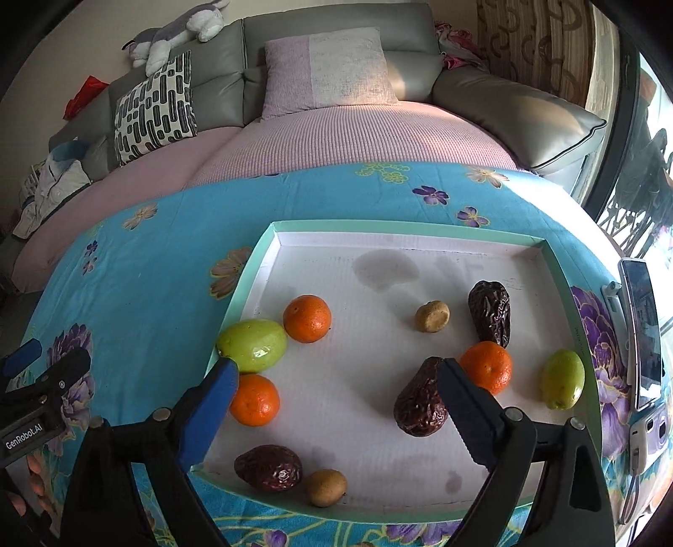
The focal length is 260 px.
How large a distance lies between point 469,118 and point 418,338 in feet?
2.291

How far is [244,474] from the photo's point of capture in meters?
0.117

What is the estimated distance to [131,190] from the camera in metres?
0.485

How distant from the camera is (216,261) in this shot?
271 millimetres

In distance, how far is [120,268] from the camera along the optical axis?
288 millimetres

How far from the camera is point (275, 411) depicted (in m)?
0.150

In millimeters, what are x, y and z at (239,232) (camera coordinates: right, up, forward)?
(-118, 69, 296)

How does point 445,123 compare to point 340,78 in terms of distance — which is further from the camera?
point 340,78

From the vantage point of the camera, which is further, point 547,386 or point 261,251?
point 261,251

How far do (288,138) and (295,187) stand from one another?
0.217 metres

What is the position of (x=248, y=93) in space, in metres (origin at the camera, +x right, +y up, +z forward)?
(-0.328, 0.742, 0.726)

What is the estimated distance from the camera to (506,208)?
0.926ft

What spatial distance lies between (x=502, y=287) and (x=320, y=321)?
0.142m

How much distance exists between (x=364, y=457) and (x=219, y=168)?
0.539 meters

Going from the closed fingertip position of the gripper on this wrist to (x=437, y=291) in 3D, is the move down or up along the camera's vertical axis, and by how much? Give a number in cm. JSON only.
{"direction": "up", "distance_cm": 3.5}

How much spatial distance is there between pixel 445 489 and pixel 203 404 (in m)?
0.156

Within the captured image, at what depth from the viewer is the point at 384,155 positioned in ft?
1.325

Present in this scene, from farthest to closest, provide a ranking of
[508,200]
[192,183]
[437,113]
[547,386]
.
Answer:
1. [437,113]
2. [192,183]
3. [508,200]
4. [547,386]

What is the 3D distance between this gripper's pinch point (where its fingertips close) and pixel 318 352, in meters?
0.063

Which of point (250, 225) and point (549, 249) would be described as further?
point (250, 225)

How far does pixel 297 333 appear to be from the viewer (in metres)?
0.181

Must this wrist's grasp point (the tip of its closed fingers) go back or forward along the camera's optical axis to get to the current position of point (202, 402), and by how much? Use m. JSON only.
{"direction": "back", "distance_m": 0.055}

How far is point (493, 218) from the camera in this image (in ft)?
0.883

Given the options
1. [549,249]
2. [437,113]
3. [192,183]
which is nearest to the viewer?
[549,249]

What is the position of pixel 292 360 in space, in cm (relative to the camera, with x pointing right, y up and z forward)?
(-3.2, -5.4, 18.8)

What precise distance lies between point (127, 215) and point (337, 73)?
66.0 cm

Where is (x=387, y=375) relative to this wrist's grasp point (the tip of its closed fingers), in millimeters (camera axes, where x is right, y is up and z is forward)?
(36, -25, 45)
